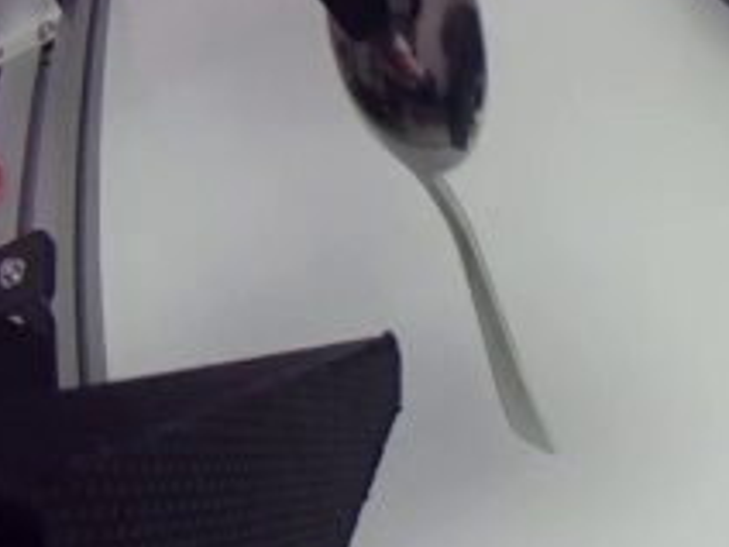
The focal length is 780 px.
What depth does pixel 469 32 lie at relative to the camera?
0.334ft

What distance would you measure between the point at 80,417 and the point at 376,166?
296 millimetres

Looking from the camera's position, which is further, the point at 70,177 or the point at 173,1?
the point at 173,1

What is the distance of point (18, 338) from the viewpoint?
282mm

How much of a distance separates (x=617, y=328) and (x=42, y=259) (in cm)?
23.7

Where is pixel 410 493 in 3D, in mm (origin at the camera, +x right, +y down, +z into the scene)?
(13, 77, 269)

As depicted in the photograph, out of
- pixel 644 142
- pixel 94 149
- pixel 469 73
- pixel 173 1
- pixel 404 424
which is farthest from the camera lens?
pixel 173 1

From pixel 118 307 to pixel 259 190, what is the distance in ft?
0.286

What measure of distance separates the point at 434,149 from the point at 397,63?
0.046ft

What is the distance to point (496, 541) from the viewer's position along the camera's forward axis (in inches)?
9.86

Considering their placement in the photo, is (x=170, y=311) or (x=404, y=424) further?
(x=170, y=311)

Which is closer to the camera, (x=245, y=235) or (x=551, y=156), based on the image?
(x=551, y=156)

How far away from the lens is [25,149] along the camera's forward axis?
14.95 inches

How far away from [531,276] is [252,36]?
235 millimetres

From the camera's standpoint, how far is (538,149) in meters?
0.334

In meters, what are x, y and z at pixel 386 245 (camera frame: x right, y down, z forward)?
(0.009, -0.011, 0.329)

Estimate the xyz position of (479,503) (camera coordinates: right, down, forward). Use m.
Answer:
(0.036, 0.079, 0.259)

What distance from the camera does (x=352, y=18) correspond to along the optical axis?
0.102 metres

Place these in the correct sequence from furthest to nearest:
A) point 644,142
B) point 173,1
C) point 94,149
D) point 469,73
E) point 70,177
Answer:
point 173,1 → point 94,149 → point 70,177 → point 644,142 → point 469,73

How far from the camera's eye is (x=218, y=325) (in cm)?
33.2

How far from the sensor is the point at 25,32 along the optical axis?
433 millimetres

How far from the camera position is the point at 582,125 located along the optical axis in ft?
1.094

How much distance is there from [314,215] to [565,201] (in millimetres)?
111
